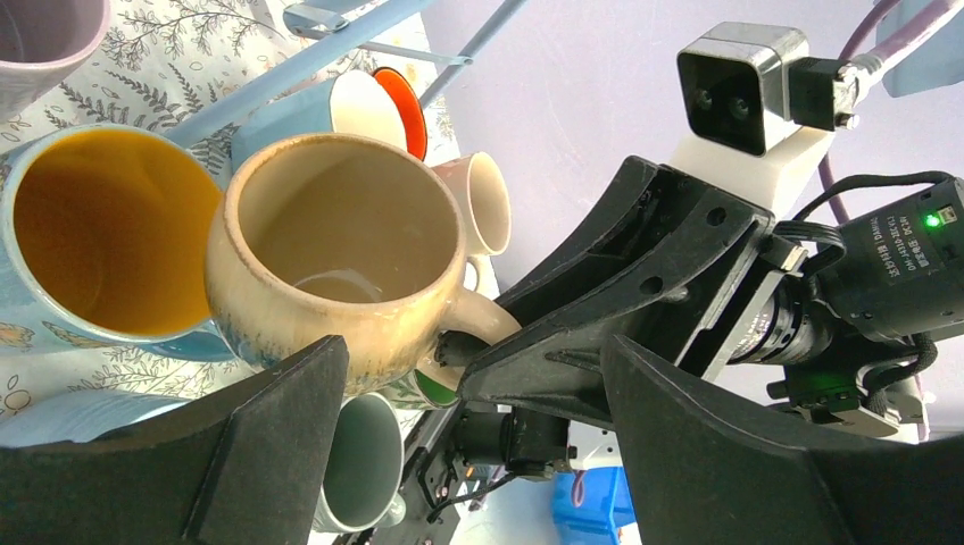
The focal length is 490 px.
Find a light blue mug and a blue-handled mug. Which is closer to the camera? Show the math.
Light blue mug: pixel (346, 105), depth ≈ 32.2 cm
Blue-handled mug: pixel (108, 195), depth ≈ 22.5 cm
Depths: 22.5 < 32.2
Closer: blue-handled mug
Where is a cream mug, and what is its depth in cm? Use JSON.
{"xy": [335, 244], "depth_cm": 22.5}
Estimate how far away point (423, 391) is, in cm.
36.3
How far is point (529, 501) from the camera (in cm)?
79.1
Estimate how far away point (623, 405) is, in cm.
12.8
